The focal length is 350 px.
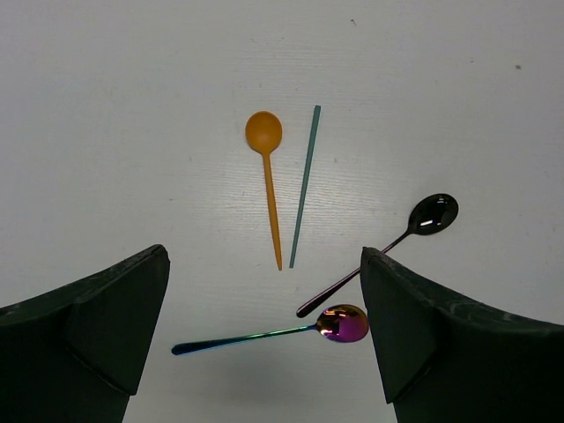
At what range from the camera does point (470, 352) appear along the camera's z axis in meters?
0.064

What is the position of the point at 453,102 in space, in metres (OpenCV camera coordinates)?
(0.211, -0.133, 0.407)

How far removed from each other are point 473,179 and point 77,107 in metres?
0.472

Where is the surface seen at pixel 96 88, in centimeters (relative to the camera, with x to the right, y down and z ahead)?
(-21.4, -15.1, 41.1)

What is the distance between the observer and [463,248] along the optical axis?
383 millimetres

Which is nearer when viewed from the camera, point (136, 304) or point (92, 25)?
point (136, 304)

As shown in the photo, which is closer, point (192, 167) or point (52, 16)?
point (192, 167)

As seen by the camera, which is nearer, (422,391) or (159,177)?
(422,391)

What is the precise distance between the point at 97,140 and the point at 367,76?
0.329 metres

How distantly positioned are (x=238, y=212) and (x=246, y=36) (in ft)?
0.713

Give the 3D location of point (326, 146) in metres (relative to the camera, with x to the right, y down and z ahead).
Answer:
(0.059, -0.079, 0.400)

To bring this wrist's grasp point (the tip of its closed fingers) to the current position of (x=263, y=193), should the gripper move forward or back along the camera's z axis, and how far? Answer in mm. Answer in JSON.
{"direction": "forward", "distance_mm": 243}

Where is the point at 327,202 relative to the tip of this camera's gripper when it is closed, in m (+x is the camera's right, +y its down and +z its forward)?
(0.064, -0.031, 0.241)

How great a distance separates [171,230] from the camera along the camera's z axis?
38.7 centimetres

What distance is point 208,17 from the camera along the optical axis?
0.423m

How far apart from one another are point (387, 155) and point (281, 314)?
0.707ft

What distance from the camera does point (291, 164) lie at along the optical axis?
397 millimetres

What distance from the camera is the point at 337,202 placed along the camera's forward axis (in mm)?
391

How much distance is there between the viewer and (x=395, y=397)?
0.343ft

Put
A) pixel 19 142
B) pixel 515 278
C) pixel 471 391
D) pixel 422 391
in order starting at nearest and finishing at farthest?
pixel 471 391 → pixel 422 391 → pixel 515 278 → pixel 19 142

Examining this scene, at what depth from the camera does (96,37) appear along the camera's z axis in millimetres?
420

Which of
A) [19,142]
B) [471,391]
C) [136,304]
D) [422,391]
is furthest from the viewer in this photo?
[19,142]

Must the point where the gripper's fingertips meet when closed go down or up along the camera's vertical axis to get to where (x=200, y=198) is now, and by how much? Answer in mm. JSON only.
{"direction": "up", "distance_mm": 35}

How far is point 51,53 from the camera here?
41.8 centimetres

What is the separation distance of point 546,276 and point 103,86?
1.816 ft

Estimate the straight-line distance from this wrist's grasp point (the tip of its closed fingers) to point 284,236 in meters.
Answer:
0.237

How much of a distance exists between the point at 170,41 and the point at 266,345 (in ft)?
1.227
